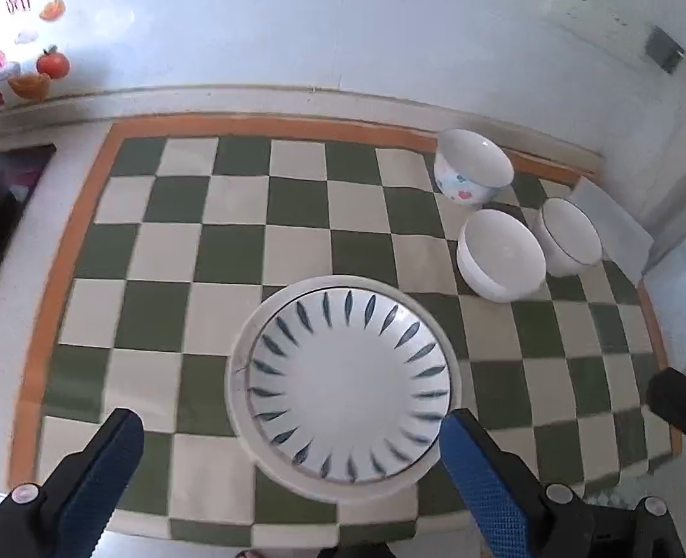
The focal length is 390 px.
Find the distance between the point at (x=287, y=185) and the camera. (Unit: centimeters) 47.9
Find the distance between the point at (x=448, y=26) and the camera. (Unit: centimeters) 44.4
Find the distance between the point at (x=166, y=221) and the camera. (Unit: centimeters) 42.1
Find the distance between the point at (x=297, y=490) and the camera. (Unit: centimeters) 26.6
Find the distance between the point at (x=146, y=542) and the camera. (Unit: centimeters) 79.2
Find the distance between the point at (x=447, y=524) and the camera. (Unit: centimeters) 31.1
